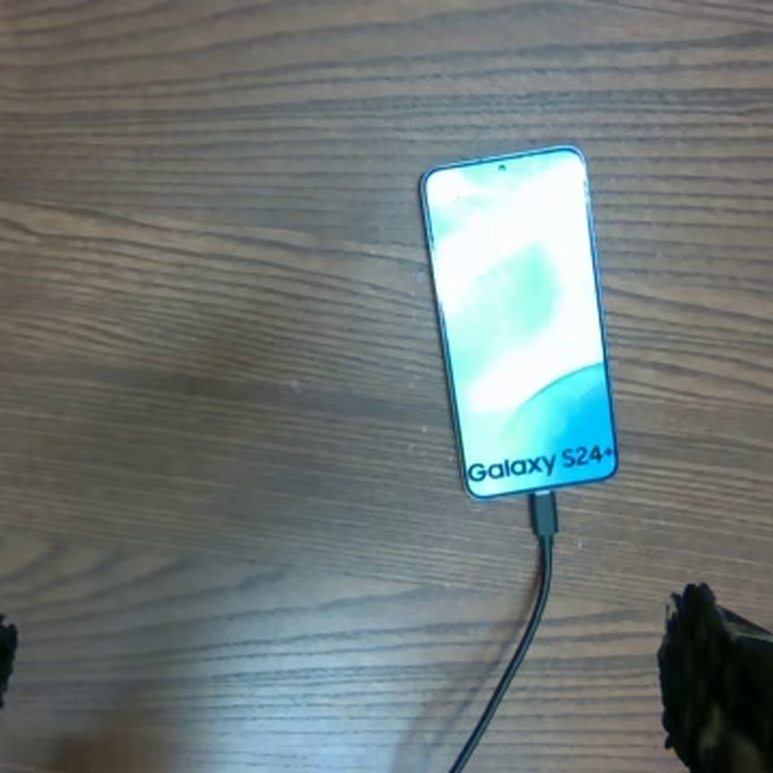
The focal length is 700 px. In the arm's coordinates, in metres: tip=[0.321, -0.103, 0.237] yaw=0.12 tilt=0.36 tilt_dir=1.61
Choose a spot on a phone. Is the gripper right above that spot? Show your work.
Phone: pixel (507, 202)
Where the gripper would land: (328, 409)
Offset right in the picture ≈ 0.082 m
Offset up in the picture ≈ 0.098 m
Picture right, in the arm's axes = (cos(yaw), sin(yaw)) = (cos(0.12), sin(0.12)) = (0.993, 0.120)
Picture up, in the arm's axes = (-sin(yaw), cos(yaw)) = (-0.120, 0.993)
Move = offset right × picture right + offset up × picture up = 0.082 × (0.993, 0.120) + 0.098 × (-0.120, 0.993) = (0.070, 0.107) m
Target = tip + move = (0.321, -0.103) + (0.070, 0.107) = (0.391, 0.004) m
Distance to move = √(0.070² + 0.107²) = 0.128 m
Lined up (within 0.02 m)? 0.128 ≥ 0.02, so no
